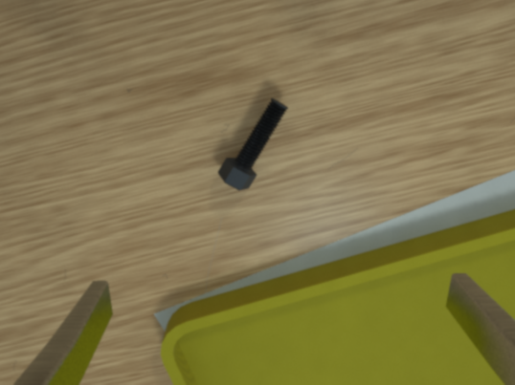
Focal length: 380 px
Viewed through the wrist-mounted camera, the tray at (378, 312) is displaced vertically from the gripper's boresight by 0.086 m down.
The gap between the jaw tips and the bolt at (243, 163) is about 0.084 m.
Centering the claw on the spot at (79, 79) means moving it 0.090 m to the left and 0.050 m up.
Relative to the gripper, the tray at (378, 312) is on the right.
The distance from the fingertips to the spot at (2, 270) is 0.183 m.
The tray at (378, 312) lies ahead of the gripper tips, along the gripper axis, by 0.088 m.
